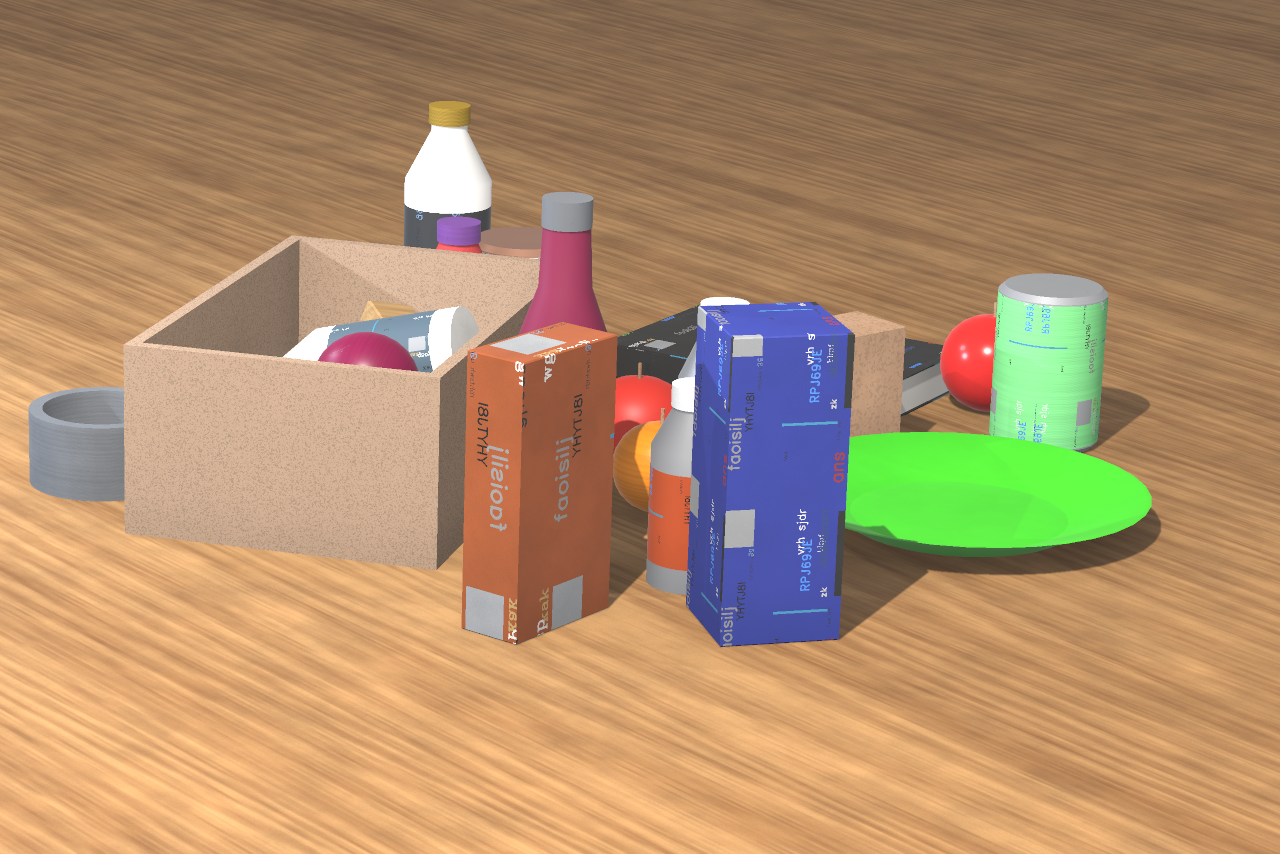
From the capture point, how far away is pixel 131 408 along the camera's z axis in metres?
2.181

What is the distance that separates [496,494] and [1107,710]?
36.1 centimetres

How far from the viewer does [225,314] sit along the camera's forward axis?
2.314 meters

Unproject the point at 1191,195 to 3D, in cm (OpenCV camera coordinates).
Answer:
(49.2, -20.7, 321.1)

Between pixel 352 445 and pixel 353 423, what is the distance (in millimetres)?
14

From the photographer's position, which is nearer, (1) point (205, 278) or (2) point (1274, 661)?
(2) point (1274, 661)

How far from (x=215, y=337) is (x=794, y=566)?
1.513 ft

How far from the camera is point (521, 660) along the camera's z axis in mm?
2016

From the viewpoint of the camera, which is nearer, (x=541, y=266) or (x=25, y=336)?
(x=541, y=266)

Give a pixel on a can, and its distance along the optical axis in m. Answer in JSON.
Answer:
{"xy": [1049, 360], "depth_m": 2.407}

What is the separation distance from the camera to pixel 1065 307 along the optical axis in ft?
7.863

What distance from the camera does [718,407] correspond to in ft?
6.658

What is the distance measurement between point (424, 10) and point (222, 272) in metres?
1.191

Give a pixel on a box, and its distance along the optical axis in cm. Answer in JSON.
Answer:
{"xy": [769, 472], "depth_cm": 202.4}

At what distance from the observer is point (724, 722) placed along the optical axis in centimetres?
193.6

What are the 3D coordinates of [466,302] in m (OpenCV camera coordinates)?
(-0.117, -0.084, 2.422)

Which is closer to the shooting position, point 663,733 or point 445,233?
point 663,733

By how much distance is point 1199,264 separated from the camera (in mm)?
2964

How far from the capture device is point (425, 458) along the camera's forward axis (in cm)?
214.1
